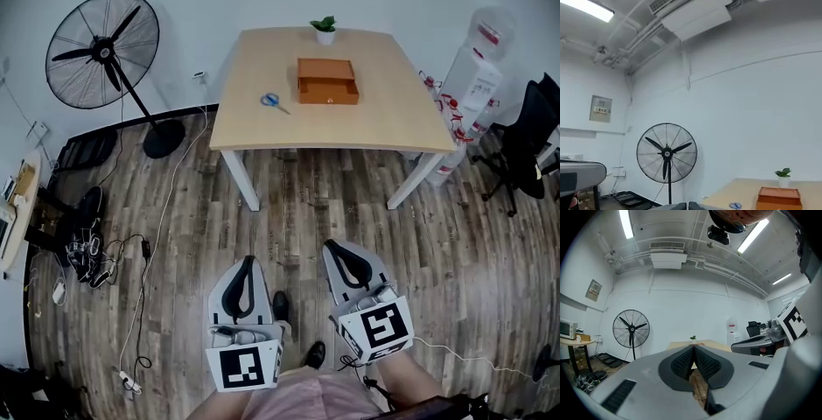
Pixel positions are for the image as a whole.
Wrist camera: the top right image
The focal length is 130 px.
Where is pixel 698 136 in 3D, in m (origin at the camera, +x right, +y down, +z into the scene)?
(0.101, 0.411, 1.626)

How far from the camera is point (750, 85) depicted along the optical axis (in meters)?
1.448

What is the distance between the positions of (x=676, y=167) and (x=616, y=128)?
1729 mm

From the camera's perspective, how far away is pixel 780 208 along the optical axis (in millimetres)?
402

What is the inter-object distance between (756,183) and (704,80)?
1.431 m

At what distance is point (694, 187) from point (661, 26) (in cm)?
247.7

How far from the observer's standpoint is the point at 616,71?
9.014ft

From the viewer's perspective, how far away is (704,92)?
1.783m

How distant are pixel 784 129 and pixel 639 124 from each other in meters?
2.360

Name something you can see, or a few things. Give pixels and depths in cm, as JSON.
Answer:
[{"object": "container", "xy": [778, 201], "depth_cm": 44.9}, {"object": "scissors", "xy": [735, 207], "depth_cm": 52.0}]

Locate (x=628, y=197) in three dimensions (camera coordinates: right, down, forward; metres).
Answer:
(-1.221, 1.705, 1.878)

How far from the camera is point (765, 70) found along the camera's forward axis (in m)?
1.397

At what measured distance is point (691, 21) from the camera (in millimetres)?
1729

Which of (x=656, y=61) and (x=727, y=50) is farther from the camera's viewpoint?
(x=656, y=61)

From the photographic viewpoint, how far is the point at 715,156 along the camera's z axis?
1.416 metres

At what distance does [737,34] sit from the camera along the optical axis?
1.773m

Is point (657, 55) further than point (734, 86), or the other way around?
point (657, 55)

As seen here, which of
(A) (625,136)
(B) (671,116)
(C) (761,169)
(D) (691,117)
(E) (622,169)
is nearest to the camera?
(C) (761,169)
